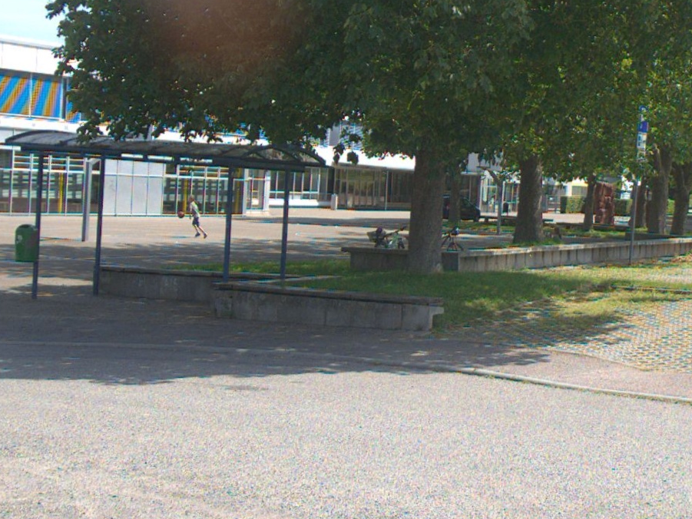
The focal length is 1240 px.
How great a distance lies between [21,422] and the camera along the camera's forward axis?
10106 millimetres

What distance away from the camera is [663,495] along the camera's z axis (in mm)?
7136

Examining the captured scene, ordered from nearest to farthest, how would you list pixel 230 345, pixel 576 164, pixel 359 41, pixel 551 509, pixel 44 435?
1. pixel 551 509
2. pixel 44 435
3. pixel 359 41
4. pixel 230 345
5. pixel 576 164

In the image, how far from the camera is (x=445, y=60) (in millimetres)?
15540

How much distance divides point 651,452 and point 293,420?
9.75 ft

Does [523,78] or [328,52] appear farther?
[523,78]

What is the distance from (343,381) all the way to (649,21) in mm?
5381

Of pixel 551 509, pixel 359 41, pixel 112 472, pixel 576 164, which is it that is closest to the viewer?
pixel 551 509

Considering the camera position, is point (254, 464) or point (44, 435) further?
point (44, 435)

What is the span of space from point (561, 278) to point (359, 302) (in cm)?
525

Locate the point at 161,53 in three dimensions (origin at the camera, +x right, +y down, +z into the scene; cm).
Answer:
(-242, -259, 1650)

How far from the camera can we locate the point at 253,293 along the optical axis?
57.5 feet

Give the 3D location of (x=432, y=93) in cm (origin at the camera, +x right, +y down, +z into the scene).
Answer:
(112, -204, 1592)

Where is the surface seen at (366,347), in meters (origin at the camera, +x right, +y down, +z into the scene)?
(0.25, 0.99, 14.70)

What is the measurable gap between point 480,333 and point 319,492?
8.90m

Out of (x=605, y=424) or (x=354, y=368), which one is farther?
(x=354, y=368)

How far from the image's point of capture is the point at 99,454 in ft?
28.7

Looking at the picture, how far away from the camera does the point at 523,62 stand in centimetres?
1733

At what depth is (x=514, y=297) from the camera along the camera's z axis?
59.8 feet

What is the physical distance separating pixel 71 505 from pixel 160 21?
998 centimetres

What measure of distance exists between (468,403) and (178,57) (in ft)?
23.8

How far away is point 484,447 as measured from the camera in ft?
28.6

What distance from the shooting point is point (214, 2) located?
15.2 meters
